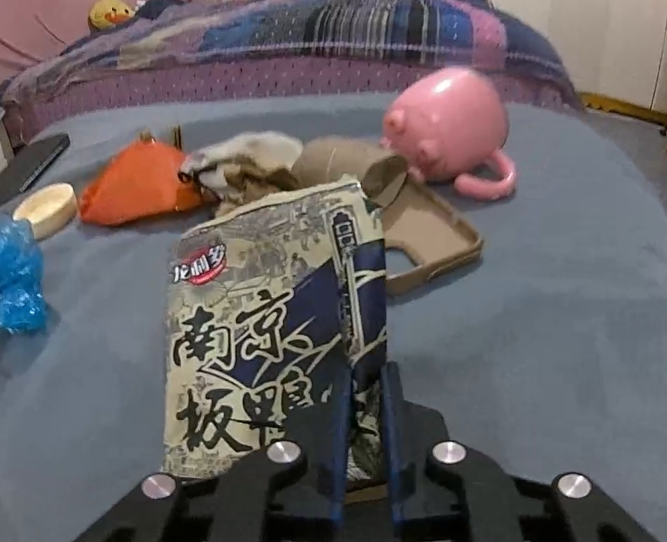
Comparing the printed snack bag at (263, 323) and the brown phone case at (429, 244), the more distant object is the brown phone case.
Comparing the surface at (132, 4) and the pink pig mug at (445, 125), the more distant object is the surface at (132, 4).
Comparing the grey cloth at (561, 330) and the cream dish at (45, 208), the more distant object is the cream dish.
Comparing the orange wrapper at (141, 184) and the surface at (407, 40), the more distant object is the surface at (407, 40).
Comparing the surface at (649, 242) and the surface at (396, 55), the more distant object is the surface at (396, 55).
